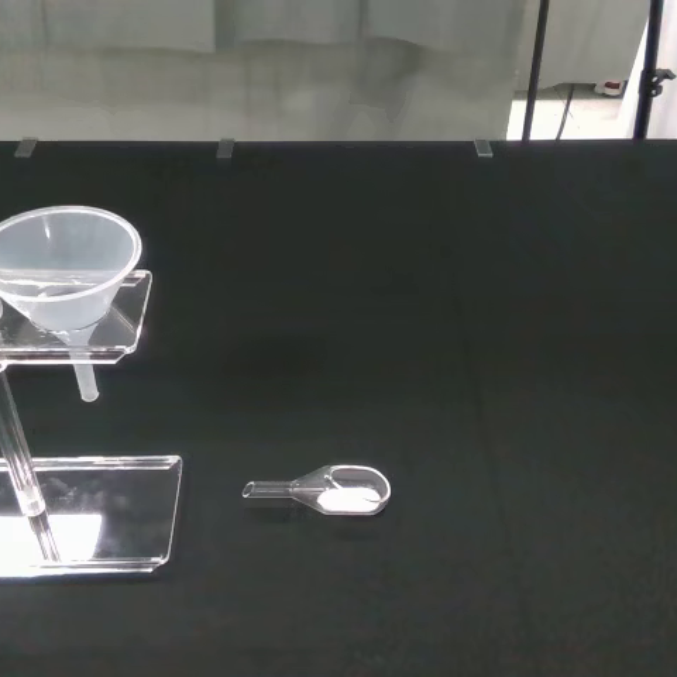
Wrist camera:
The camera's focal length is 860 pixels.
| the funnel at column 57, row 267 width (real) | 74 millimeters |
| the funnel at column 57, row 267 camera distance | 492 millimeters |
